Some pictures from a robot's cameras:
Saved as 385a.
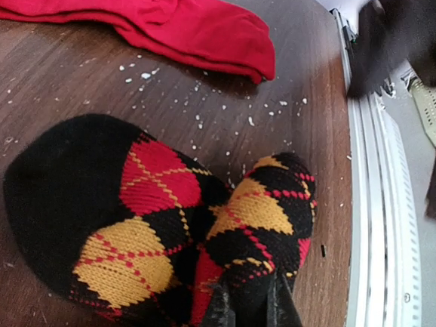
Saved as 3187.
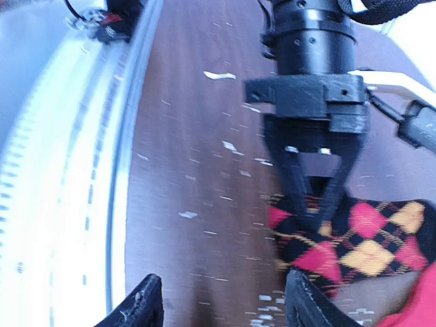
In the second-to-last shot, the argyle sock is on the left.
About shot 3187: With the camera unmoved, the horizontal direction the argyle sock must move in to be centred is left.
